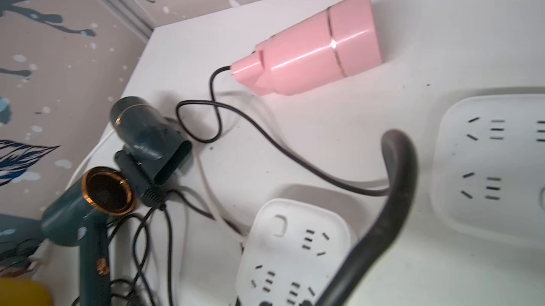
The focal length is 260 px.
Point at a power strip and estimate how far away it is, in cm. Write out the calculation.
Pixel: (527, 169)
Edge pixels: (527, 246), (534, 94)
Apparent span = sqrt((534 - 527)**2 + (246 - 94)**2) = 152 px
Physical span ~ 10.0 cm
Distance from the camera = focal length * physical span / apparent span = 260 * 10.0 / 152 = 17.1 cm
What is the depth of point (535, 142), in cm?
17.1
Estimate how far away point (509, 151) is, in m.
0.176
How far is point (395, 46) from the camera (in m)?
0.282
